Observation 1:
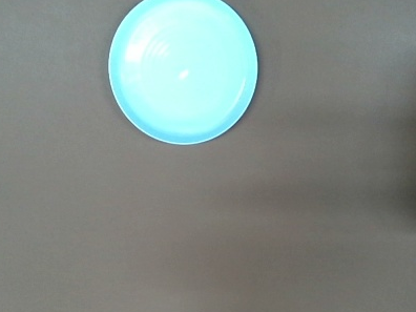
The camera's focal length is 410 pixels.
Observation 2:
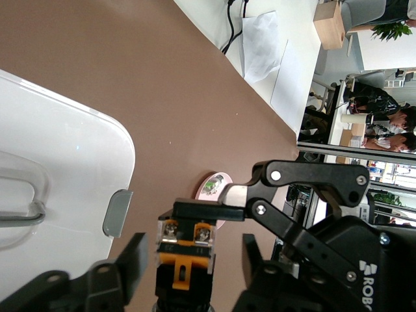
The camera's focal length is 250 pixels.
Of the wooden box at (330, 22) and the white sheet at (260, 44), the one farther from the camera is the wooden box.
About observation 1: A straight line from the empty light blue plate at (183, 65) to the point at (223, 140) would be 10.9 centimeters long.
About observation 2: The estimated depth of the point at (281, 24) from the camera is 96.2 centimeters.
